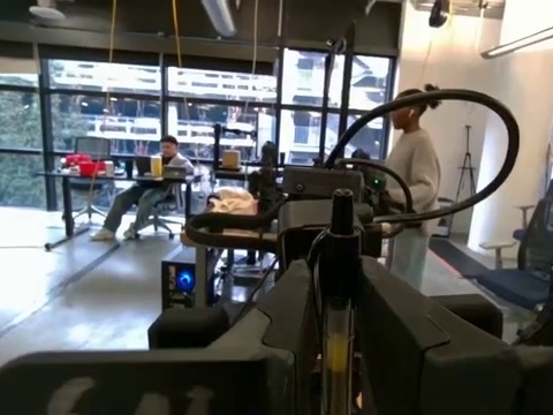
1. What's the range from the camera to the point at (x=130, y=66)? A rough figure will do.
4.3 m
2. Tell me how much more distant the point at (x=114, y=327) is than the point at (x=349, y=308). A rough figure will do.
2.3 m
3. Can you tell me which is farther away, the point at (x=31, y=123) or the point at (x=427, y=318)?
the point at (x=31, y=123)
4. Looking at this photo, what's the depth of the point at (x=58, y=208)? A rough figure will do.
4.5 m
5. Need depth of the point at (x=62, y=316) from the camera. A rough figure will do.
2.5 m
